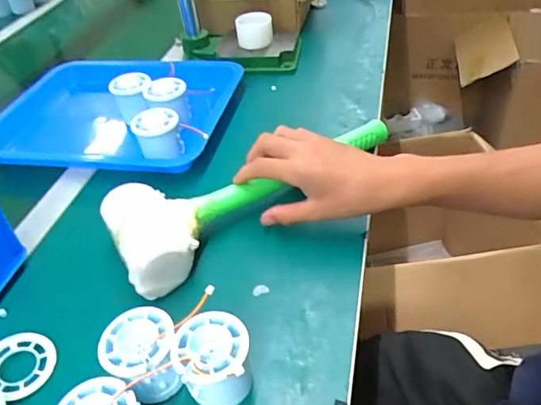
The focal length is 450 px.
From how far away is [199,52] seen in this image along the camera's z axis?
760mm

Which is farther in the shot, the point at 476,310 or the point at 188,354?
the point at 476,310

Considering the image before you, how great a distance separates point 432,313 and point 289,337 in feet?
1.603

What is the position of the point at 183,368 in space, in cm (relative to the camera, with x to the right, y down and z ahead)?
(-6.0, 11.5, 30.9)

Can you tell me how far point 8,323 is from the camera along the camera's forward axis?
41.3 centimetres

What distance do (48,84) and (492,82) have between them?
1.201 metres

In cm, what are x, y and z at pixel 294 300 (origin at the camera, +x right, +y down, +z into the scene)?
(2.2, 8.9, 40.6)

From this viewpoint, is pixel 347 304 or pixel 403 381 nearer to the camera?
pixel 347 304

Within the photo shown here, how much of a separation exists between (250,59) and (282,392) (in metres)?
0.538

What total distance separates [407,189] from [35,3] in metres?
1.073

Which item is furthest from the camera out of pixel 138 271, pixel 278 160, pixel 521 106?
pixel 521 106

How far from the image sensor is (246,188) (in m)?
0.466

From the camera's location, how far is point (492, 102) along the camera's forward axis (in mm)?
1423

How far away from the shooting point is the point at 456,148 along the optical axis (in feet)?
3.537

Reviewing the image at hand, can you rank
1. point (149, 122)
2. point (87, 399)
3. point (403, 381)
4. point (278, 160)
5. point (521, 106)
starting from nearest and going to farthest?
point (87, 399)
point (278, 160)
point (403, 381)
point (149, 122)
point (521, 106)

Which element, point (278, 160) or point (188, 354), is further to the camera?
point (278, 160)

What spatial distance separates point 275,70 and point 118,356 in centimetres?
53.1

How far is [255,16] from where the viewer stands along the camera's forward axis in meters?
0.729

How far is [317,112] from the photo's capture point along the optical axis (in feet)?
2.143

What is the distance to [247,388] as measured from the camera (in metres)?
0.345

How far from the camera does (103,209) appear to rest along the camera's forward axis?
44.0cm

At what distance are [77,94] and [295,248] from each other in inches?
20.09

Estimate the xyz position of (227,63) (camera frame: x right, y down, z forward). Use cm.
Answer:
(-6.8, -21.9, 70.5)
